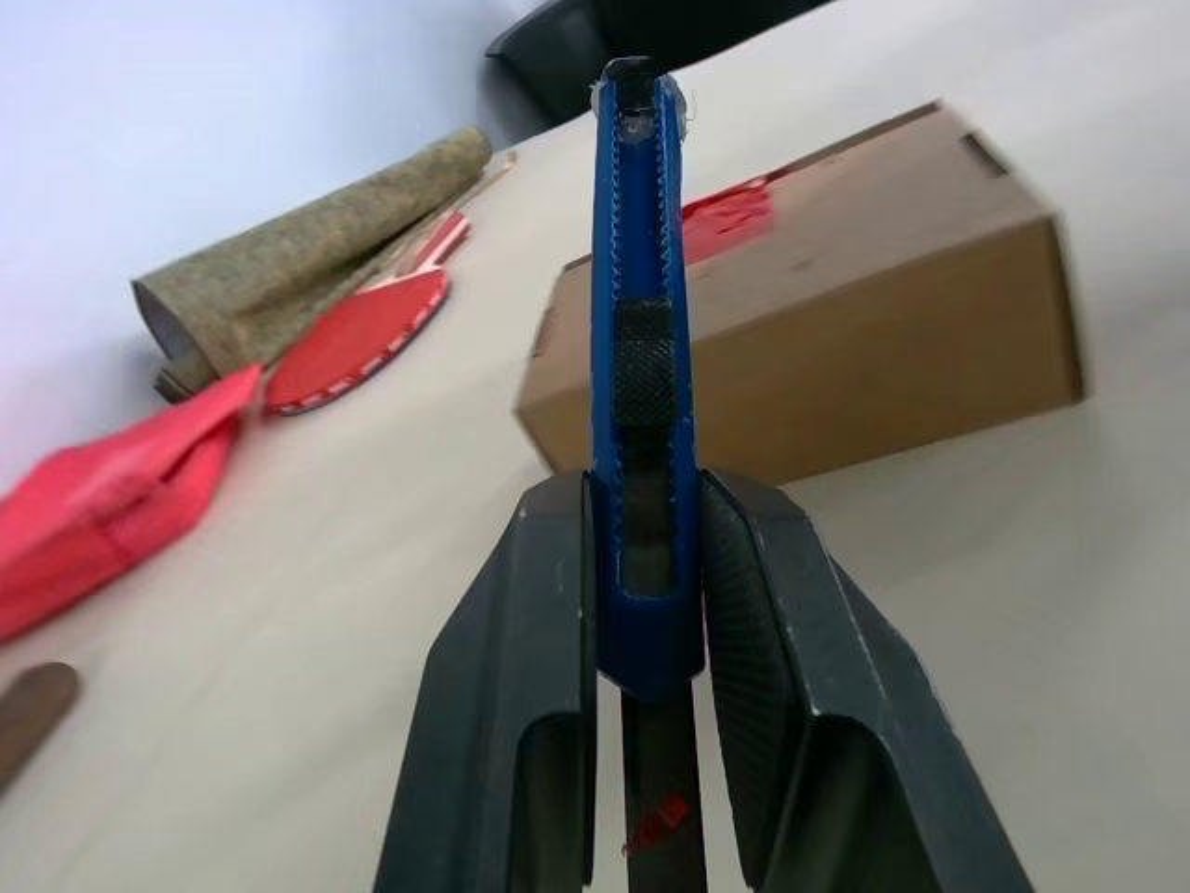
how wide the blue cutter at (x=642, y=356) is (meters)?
About 0.014 meters
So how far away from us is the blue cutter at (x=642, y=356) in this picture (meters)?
About 0.100 meters
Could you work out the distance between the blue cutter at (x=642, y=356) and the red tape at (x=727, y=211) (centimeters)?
About 17.9 centimeters
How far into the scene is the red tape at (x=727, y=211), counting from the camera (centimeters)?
About 25.9 centimeters
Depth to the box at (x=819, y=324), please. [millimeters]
About 190 millimeters
